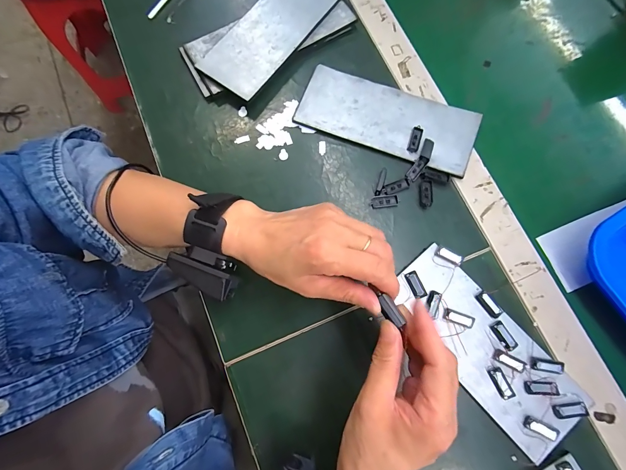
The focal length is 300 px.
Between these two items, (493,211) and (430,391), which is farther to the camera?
(493,211)

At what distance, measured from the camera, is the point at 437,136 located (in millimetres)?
338

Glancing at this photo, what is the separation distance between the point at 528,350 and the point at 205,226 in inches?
12.67

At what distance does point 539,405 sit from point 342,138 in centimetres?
32.7

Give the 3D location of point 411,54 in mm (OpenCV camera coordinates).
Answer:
(121, -224, 372)

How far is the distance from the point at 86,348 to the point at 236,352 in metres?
0.125

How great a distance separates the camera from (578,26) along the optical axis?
38.2cm

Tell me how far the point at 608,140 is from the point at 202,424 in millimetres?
544

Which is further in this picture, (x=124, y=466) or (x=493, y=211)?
(x=493, y=211)

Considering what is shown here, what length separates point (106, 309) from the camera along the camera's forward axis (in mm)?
264

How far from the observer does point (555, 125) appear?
13.92 inches

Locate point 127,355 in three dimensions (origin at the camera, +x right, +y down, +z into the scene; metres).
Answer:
(-0.176, 0.114, 0.284)

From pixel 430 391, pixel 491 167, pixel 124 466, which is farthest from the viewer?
pixel 491 167

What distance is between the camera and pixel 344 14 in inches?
14.82

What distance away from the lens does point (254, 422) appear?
0.947 feet

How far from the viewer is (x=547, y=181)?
0.340 metres

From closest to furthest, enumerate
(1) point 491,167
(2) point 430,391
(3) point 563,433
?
(2) point 430,391 → (3) point 563,433 → (1) point 491,167

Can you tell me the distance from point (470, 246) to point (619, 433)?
209 mm

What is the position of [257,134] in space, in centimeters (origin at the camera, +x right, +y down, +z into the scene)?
(-6.6, -11.9, 35.4)

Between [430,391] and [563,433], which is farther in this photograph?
[563,433]

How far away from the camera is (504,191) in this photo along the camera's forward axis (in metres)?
0.334

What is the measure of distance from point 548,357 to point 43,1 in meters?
1.277

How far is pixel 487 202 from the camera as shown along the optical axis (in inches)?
12.96
